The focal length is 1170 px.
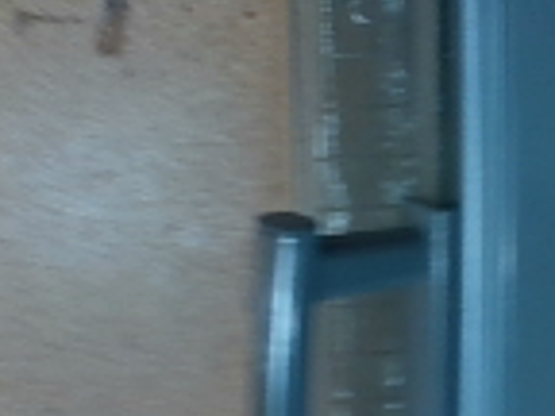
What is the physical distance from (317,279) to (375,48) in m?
0.166

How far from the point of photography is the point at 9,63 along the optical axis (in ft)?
1.738

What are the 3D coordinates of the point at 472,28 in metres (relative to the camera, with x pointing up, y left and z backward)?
(0.044, -0.048, -0.287)

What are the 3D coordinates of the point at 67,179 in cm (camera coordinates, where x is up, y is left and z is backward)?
(1.3, 9.4, -54.2)

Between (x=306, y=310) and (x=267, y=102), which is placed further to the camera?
(x=267, y=102)

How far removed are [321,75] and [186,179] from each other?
0.396ft

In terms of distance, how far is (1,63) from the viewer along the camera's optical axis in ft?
1.737

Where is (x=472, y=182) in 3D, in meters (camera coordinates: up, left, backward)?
(0.006, -0.050, -0.297)

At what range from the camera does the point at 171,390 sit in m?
0.566

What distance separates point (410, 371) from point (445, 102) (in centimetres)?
7.8

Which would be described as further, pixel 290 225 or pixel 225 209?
pixel 225 209

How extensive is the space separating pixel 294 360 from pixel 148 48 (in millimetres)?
269

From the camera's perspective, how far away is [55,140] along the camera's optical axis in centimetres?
53.8

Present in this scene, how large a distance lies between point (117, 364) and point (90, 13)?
16.2cm

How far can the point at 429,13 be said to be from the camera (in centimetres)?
29.8

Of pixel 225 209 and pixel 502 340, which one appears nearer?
pixel 502 340

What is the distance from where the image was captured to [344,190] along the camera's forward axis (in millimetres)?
451

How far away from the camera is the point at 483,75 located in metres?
0.289

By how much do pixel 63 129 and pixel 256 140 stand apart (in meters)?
0.085

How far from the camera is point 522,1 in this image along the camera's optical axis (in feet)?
0.935

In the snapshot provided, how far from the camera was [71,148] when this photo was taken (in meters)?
0.539
